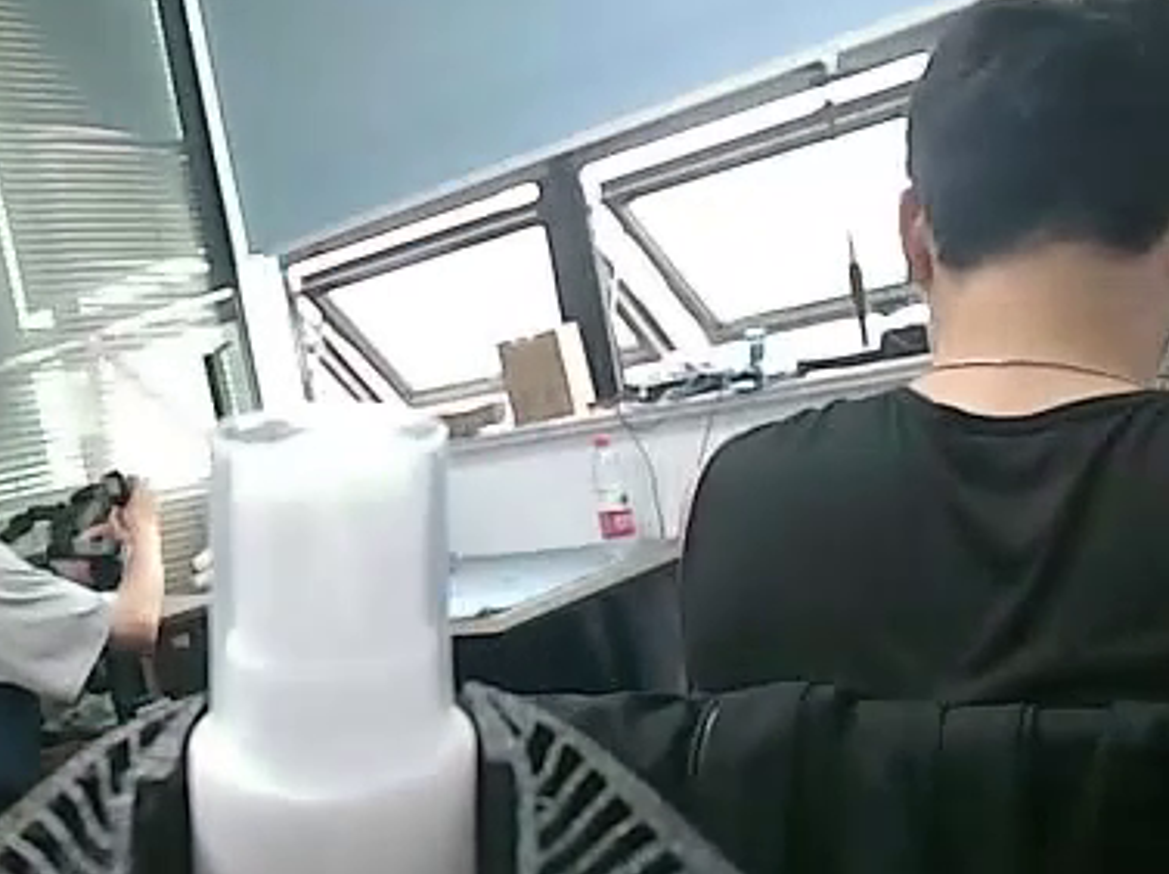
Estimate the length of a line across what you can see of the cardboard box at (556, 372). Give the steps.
Physical size ≈ 17.7 cm
Endpoints: (507, 385), (585, 365)
Size in the image = √((585 - 507)² + (385 - 365)²) = 81 px
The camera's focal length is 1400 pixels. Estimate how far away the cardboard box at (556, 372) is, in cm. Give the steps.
Distance = focal length · physical size / size in the image = 1400 · 17.7 / 81 = 305.9 cm
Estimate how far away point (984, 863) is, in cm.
57.4
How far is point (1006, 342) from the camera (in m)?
0.728
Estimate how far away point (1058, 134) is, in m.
0.702
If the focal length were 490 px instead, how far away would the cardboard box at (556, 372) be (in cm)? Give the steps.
Distance = focal length · physical size / size in the image = 490 · 17.7 / 81 = 107.1 cm
